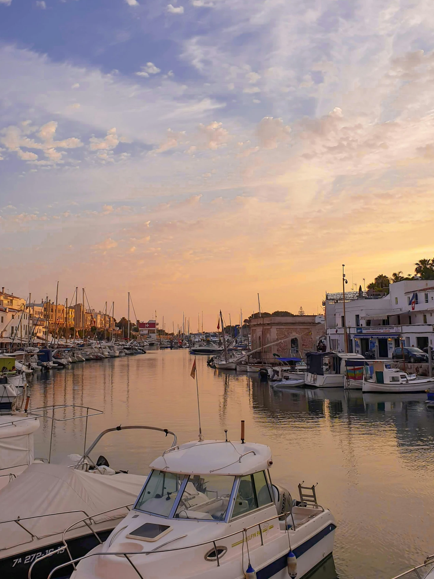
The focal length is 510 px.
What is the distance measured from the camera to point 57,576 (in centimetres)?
969

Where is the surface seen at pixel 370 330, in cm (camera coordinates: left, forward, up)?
(-1725, 5774, -463)

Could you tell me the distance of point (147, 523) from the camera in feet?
28.3

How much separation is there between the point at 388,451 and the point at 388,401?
1556 centimetres

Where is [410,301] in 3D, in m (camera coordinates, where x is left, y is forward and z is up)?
(-21.89, 58.29, -1.44)

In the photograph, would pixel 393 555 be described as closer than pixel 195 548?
No

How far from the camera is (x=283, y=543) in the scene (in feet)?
30.7

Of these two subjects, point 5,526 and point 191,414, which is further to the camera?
point 191,414

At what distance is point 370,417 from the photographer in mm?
32068

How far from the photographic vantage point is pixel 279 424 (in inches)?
1206

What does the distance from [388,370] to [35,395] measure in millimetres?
30362

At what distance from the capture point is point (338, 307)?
68919mm

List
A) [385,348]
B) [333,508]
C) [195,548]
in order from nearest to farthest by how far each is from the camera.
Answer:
[195,548]
[333,508]
[385,348]

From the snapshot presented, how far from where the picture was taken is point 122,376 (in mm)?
64665

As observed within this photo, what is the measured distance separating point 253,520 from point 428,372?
3900 centimetres

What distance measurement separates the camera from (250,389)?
49.4 metres

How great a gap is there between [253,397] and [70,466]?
32901 mm

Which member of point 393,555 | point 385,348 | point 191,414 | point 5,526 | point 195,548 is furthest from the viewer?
point 385,348

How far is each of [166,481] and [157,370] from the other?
67.5 metres

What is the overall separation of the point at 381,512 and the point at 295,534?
6.33 metres

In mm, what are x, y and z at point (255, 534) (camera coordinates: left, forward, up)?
(-664, 8904, -4263)

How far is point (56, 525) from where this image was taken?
381 inches

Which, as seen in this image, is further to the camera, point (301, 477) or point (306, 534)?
point (301, 477)
